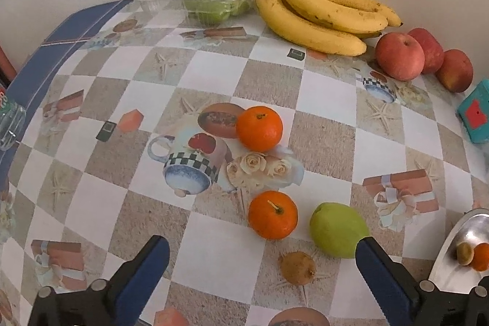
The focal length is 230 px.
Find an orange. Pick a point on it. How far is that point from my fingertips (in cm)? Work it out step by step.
Where the fingertips would meet: pixel (260, 229), depth ≈ 13.1 cm
Orange: pixel (271, 218), depth ≈ 15.6 cm
Forward = object depth - fingertip depth = 15.6 - 13.1 = 2.5 cm
Right of the fingertips ≈ 0.8 cm
Down from the fingertips ≈ -0.2 cm
Total distance = √(forward² + right² + down²) = √(2.5² + 0.8² + (-0.2)²) = 2.6 cm
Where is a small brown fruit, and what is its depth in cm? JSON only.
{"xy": [298, 268], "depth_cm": 14.8}
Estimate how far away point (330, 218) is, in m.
0.154
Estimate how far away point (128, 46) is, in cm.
25.1
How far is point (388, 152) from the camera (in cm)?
21.4
